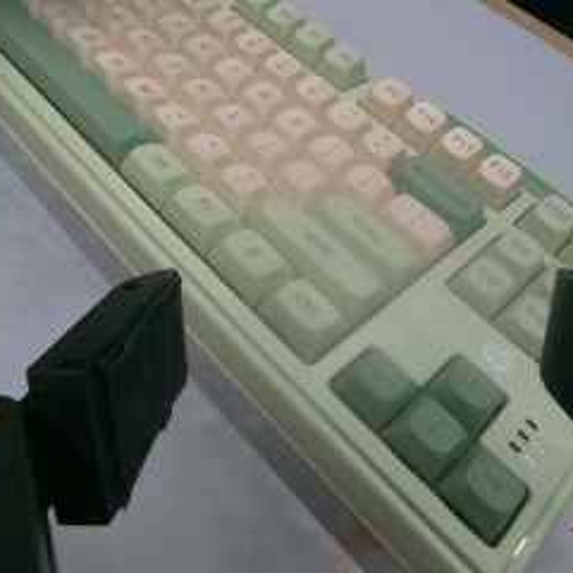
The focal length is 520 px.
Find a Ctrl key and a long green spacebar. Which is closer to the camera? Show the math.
Ctrl key: at (297, 313), depth ≈ 14.7 cm
Long green spacebar: at (72, 89), depth ≈ 18.3 cm
Compare the depths: 14.7 < 18.3
Closer: Ctrl key
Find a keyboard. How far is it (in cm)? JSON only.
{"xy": [368, 242], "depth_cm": 16.9}
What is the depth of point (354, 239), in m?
0.169
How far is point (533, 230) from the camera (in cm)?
19.4
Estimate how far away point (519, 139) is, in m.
0.298
